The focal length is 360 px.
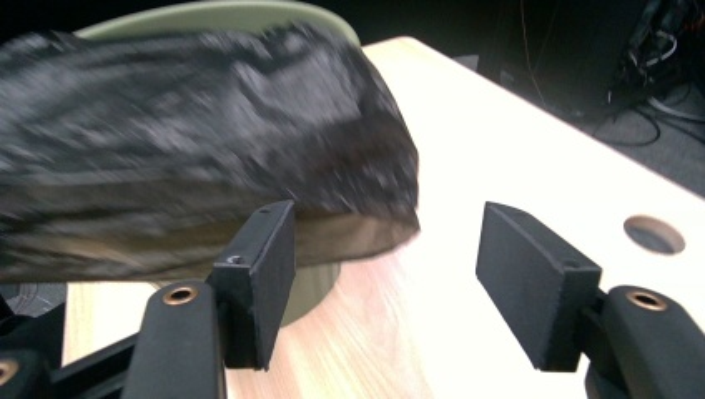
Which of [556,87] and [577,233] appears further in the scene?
[556,87]

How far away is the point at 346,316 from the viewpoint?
30.4 centimetres

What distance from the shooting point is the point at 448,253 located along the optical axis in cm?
34.3

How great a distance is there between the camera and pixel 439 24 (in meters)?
1.469

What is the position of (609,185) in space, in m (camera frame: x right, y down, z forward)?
(0.283, -0.015, 0.394)

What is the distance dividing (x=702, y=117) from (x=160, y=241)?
86.32 inches

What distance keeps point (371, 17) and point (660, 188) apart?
116.2 cm

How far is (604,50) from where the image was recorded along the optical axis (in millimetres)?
1374

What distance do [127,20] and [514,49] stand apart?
165.2 centimetres

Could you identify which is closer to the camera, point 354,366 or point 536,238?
point 536,238

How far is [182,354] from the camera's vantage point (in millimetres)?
51

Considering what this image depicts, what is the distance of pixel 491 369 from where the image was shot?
0.877 feet

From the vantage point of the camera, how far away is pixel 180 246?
15.6 cm

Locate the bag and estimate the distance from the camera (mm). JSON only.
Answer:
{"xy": [192, 142], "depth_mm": 145}

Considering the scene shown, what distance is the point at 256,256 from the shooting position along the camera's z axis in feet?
0.237

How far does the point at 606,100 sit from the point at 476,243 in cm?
156.7

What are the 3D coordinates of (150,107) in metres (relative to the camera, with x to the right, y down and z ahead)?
(-0.087, -0.040, 0.155)
